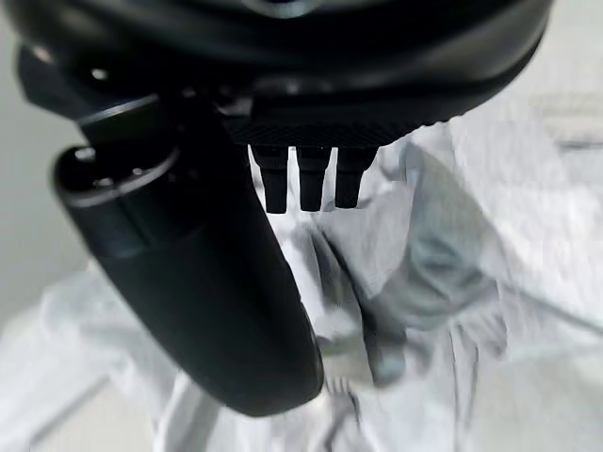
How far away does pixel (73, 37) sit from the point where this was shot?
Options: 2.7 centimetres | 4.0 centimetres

4.0 centimetres

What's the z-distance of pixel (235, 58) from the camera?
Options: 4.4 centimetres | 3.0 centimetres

4.4 centimetres

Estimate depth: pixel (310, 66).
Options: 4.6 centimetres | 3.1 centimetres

4.6 centimetres

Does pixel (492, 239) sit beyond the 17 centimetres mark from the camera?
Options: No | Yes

No

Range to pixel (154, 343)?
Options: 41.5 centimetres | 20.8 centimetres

20.8 centimetres

